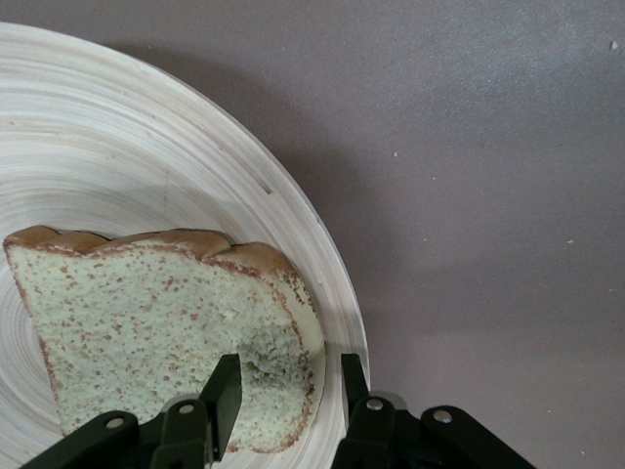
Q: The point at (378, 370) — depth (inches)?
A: 8.2 inches or so.
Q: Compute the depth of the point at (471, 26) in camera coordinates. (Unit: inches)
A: Estimated at 6.3 inches.
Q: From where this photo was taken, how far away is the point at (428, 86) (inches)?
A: Its depth is about 6.6 inches.
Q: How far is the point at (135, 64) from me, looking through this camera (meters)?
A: I'd estimate 0.130 meters.
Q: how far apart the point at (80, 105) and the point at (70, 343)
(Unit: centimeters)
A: ~10.9 centimeters
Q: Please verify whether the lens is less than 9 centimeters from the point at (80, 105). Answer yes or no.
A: no
